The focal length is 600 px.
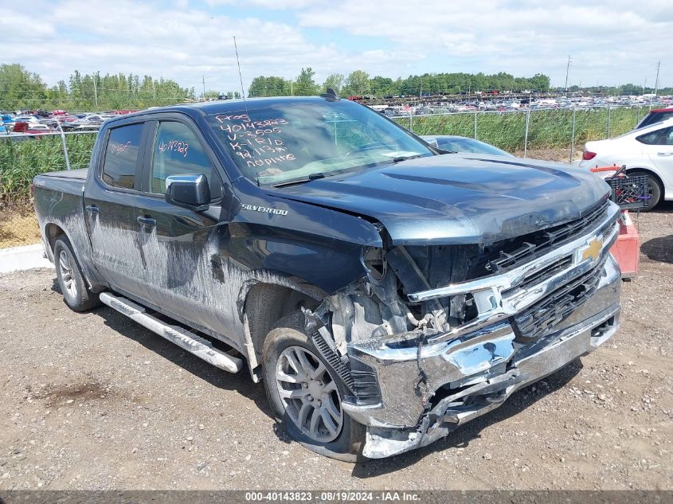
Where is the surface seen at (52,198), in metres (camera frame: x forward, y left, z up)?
(6.11, 2.91, 0.55)

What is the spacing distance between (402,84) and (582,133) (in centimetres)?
840

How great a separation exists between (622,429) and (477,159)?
1893mm

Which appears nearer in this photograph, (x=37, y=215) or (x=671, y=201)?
(x=37, y=215)

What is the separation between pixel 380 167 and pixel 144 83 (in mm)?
18716

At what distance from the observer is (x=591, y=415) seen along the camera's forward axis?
367cm

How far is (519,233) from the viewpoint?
2857mm

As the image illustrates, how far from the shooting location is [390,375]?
8.98 ft

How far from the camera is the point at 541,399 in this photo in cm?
388

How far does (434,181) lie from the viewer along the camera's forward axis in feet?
11.0

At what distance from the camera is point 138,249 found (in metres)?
4.59

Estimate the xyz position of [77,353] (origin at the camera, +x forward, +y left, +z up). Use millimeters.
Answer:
(5395, 2342, -922)

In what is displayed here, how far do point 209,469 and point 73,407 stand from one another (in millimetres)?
1515

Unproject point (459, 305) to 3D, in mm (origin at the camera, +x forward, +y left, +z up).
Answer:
(2791, -574, -250)

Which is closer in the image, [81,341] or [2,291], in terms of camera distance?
[81,341]

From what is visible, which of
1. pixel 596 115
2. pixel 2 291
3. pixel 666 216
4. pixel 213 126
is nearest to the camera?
pixel 213 126

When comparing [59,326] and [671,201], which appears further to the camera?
[671,201]

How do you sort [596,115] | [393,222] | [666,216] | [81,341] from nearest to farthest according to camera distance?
[393,222], [81,341], [666,216], [596,115]

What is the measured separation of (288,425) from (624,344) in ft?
8.90

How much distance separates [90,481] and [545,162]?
141 inches

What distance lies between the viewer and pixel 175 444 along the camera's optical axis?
3.75 meters

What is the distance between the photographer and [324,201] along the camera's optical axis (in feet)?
10.3

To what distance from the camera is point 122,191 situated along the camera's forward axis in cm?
479
